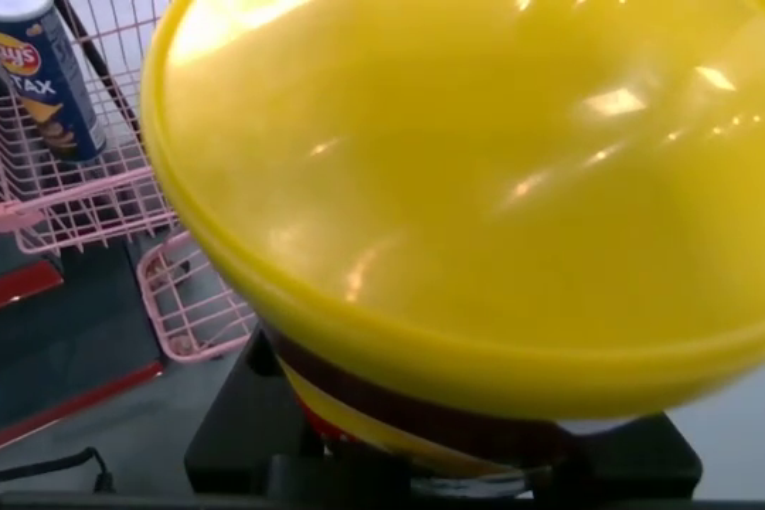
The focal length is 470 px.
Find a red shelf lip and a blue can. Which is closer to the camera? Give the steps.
Red shelf lip: pixel (33, 278), depth ~ 64.8 cm
Blue can: pixel (20, 23), depth ~ 43.6 cm
Comparison: 43.6 < 64.8
Closer: blue can
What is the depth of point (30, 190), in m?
0.542
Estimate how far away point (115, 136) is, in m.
0.656
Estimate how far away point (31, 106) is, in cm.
51.8
